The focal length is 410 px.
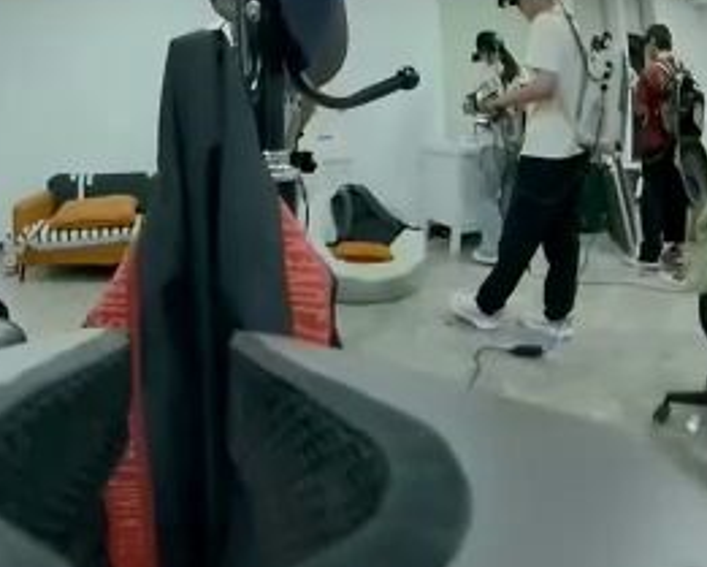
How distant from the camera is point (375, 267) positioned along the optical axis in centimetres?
253.0

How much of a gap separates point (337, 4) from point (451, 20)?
3.622 meters

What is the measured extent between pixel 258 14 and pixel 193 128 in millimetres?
154

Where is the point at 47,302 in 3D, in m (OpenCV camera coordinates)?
(-1.680, 0.231, 1.965)

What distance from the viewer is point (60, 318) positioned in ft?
6.082

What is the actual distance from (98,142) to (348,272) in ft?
6.499

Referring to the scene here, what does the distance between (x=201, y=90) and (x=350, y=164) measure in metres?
2.926

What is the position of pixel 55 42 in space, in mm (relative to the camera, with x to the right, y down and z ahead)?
(-2053, -1646, 2005)

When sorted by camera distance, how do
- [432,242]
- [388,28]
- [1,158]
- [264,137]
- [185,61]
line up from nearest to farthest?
[185,61] → [264,137] → [1,158] → [388,28] → [432,242]

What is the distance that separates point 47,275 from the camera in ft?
7.490

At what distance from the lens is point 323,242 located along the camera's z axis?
2673 millimetres

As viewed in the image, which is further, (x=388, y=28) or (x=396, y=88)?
(x=388, y=28)

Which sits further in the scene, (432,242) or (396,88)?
(432,242)

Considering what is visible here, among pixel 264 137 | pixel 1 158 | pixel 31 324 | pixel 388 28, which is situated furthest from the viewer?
pixel 388 28

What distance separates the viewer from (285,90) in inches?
11.28

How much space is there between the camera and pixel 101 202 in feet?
7.893

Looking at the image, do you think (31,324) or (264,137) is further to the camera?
(31,324)

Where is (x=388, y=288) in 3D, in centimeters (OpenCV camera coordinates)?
(19.7, 3.1, 251.2)

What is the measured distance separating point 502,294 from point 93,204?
2.523 m

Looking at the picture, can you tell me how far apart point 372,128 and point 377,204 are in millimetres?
677

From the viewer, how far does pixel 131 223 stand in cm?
227.7

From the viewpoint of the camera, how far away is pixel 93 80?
224.0cm

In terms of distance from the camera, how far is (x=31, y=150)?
224.0 cm
